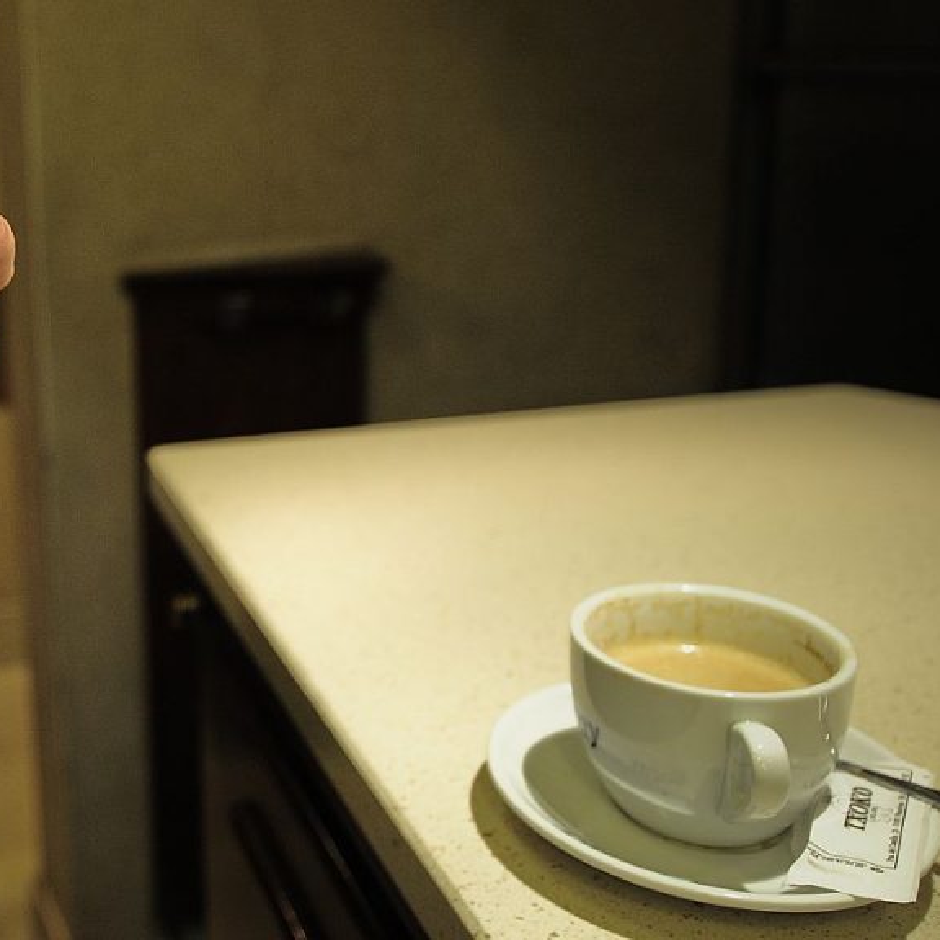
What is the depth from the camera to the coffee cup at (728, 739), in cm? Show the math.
Opposite edges: (571, 692), (854, 692)
True span across the line of sight ≈ 11.9 cm
Span in pixels = 854 − 571 = 283 px
Focal length ≈ 1360 px
Distance = focal length × true span ÷ span in pixels = 1360 × 11.9 ÷ 283 = 57.2 cm
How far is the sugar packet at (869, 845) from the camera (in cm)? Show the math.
Opposite edges: (808, 822), (930, 868)
True span across the line of sight ≈ 5.3 cm
Span in pixels = √((930 − 808)² + (868 − 822)²) = 130 px
Distance = focal length × true span ÷ span in pixels = 1360 × 5.3 ÷ 130 = 55.4 cm
